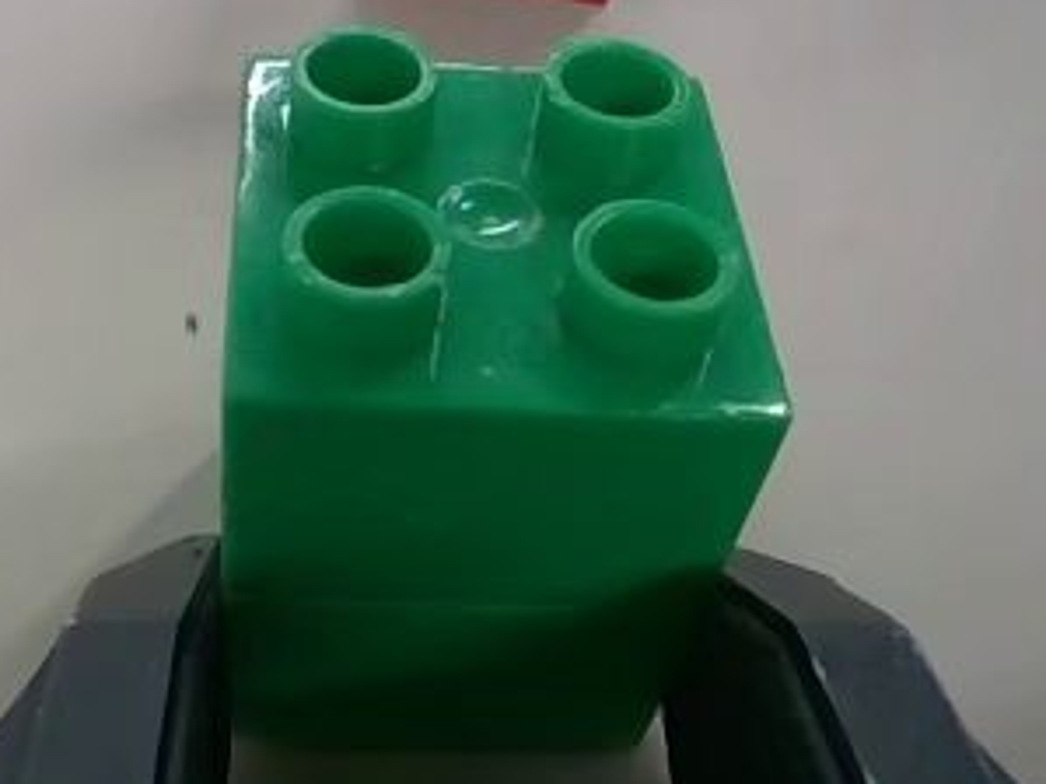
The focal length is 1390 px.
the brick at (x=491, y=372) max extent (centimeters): 4.9
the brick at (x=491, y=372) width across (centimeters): 3.2
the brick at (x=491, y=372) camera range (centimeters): 8.0
